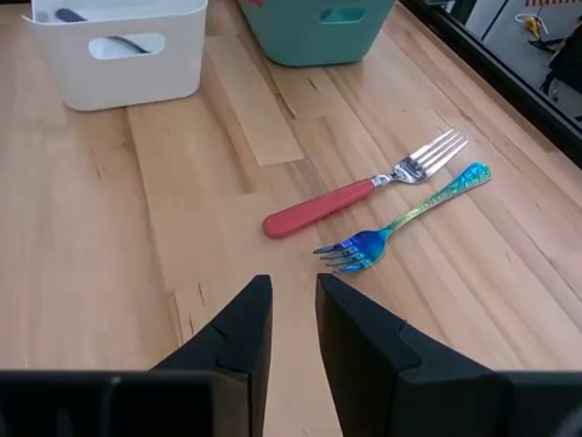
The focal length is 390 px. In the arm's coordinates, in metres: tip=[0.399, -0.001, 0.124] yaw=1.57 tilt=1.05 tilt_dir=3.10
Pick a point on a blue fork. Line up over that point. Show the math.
Blue fork: pixel (403, 221)
Spot straight below the gripper: (258, 411)
Offset right in the image ≈ 0.109 m
Offset up in the image ≈ 0.136 m
Image right, in the arm's axes = (cos(yaw), sin(yaw)) = (cos(1.57), sin(1.57)) = (0.001, 1.000)
Image up, in the arm's axes = (-sin(yaw), cos(yaw)) = (-1.000, 0.001)
Move = offset right × image right + offset up × image up = 0.109 × (0.001, 1.000) + 0.136 × (-1.000, 0.001) = (-0.136, 0.109) m
New position = tip + move = (0.399, -0.001) + (-0.136, 0.109) = (0.263, 0.108) m
Length of the move = √((-0.136)² + 0.109²) = 0.174 m
Lined up before the move (within 0.02 m)? 0.174 ≥ 0.02, so no
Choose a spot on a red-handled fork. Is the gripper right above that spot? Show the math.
Red-handled fork: pixel (361, 193)
Spot straight below the gripper: (258, 411)
Offset right in the image ≈ 0.079 m
Offset up in the image ≈ 0.156 m
Image right, in the arm's axes = (cos(yaw), sin(yaw)) = (cos(1.57), sin(1.57)) = (0.001, 1.000)
Image up, in the arm's axes = (-sin(yaw), cos(yaw)) = (-1.000, 0.001)
Move = offset right × image right + offset up × image up = 0.079 × (0.001, 1.000) + 0.156 × (-1.000, 0.001) = (-0.156, 0.079) m
New position = tip + move = (0.399, -0.001) + (-0.156, 0.079) = (0.243, 0.078) m
Length of the move = √((-0.156)² + 0.079²) = 0.175 m
Lined up (within 0.02 m)? 0.175 ≥ 0.02, so no
